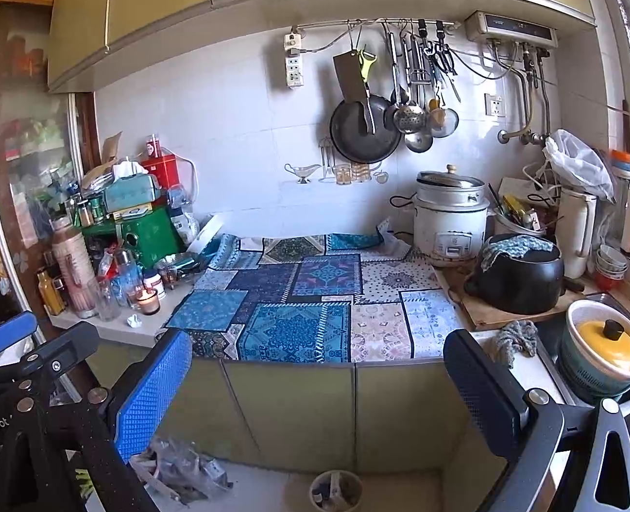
Query: Where along the depth axis is the spot at (x=335, y=172), counting from the camera?
Result: Approximately 1022 millimeters.
Query: Where along the depth axis is the spot at (x=400, y=216), counting from the camera?
Result: Approximately 1049 millimeters.
Query: Where along the depth axis is the spot at (x=236, y=474), counting from the camera?
Result: Approximately 960 millimeters.
Query: Where along the depth axis is the spot at (x=278, y=3), counting from the camera?
Result: Approximately 599 millimeters.
Query: Where along the depth axis is the spot at (x=291, y=45), counting from the camera?
Result: Approximately 784 millimeters.
